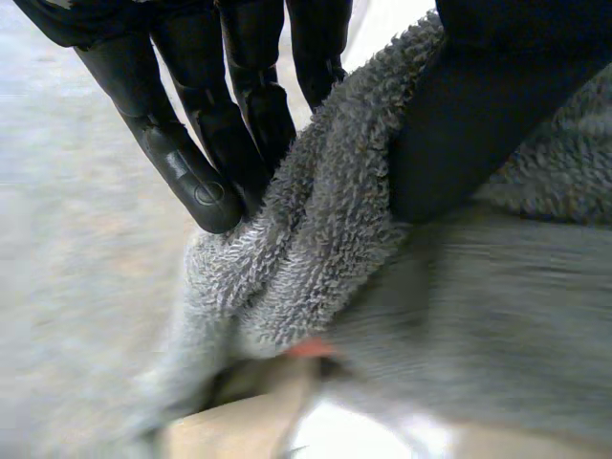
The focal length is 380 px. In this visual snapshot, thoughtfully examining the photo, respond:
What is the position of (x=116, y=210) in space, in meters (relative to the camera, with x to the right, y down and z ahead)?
(-0.227, -0.026, 0.444)

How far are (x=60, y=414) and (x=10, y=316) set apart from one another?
0.429 ft

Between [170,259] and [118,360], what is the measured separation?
0.454ft

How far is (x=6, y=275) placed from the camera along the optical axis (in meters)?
0.41

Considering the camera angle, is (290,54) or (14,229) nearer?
(14,229)

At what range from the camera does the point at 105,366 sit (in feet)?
1.49

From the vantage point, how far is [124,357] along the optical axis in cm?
46.1

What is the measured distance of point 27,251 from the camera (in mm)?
412

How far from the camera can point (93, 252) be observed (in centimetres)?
43.8

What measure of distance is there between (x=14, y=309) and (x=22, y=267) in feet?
0.16

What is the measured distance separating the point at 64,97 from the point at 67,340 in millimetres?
279

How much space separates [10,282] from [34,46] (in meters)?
0.26

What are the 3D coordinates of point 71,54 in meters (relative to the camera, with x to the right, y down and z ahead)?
(-0.263, -0.198, 0.414)

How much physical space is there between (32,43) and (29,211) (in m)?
0.18

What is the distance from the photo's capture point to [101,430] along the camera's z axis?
1.493ft

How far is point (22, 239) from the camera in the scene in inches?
16.14

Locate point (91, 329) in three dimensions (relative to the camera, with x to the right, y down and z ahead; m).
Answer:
(-0.257, 0.115, 0.444)

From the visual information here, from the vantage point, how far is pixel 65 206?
0.42 metres

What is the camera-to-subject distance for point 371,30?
0.51 m

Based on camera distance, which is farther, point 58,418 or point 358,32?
point 358,32
